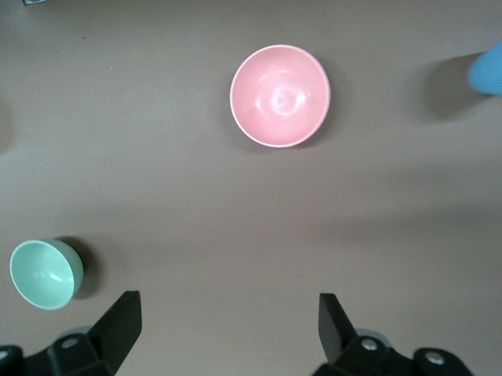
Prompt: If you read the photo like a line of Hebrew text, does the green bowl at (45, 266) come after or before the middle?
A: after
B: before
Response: A

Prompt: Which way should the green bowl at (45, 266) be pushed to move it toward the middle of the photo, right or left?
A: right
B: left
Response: A

